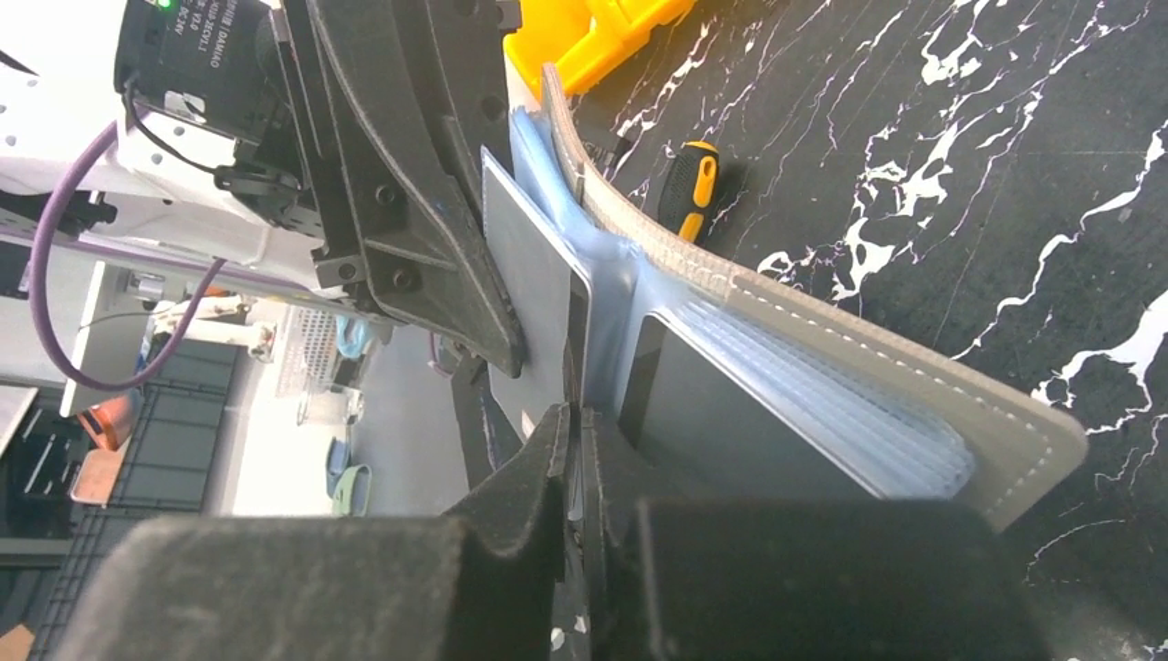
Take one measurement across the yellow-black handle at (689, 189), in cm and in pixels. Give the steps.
True size: about 2.9 cm
Edges: (663, 183), (713, 196)
Size in pixels = sqrt((713 - 663)^2 + (196 - 183)^2) = 52 px
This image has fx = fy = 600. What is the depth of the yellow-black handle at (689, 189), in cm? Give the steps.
Depth = focal length * true size / size in pixels = 600 * 2.9 / 52 = 33.5 cm
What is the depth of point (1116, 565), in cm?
16.7
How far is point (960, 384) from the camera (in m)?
0.09
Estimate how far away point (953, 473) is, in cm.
9.0
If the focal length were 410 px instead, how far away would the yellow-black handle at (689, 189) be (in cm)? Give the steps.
Depth = focal length * true size / size in pixels = 410 * 2.9 / 52 = 22.9 cm
